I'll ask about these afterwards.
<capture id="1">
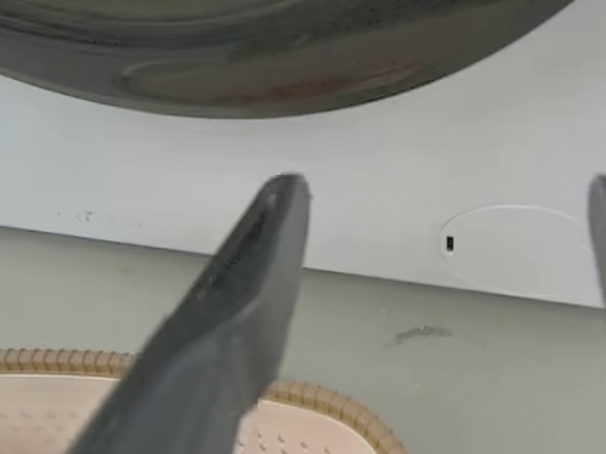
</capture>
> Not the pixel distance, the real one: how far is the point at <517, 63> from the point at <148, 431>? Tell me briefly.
About 302 millimetres.
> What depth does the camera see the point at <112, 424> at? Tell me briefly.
Roughly 78 millimetres.
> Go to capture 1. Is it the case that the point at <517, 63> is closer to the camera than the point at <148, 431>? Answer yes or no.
no
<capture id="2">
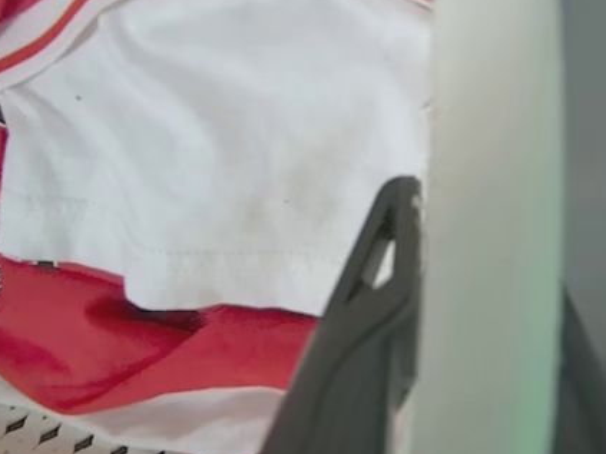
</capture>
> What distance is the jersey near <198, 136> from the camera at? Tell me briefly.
The jersey near <198, 136> sits about 217 millimetres away.
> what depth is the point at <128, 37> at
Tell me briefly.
217 millimetres from the camera.
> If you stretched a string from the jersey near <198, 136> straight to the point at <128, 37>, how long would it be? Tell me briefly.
About 36 millimetres.
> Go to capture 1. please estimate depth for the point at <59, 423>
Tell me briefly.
Roughly 435 millimetres from the viewpoint.
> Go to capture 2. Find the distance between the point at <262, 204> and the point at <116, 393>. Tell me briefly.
I get 86 millimetres.
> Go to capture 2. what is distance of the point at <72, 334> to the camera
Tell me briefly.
Estimated at 255 millimetres.
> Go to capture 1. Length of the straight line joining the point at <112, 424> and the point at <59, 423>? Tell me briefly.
Straight line: 386 millimetres.
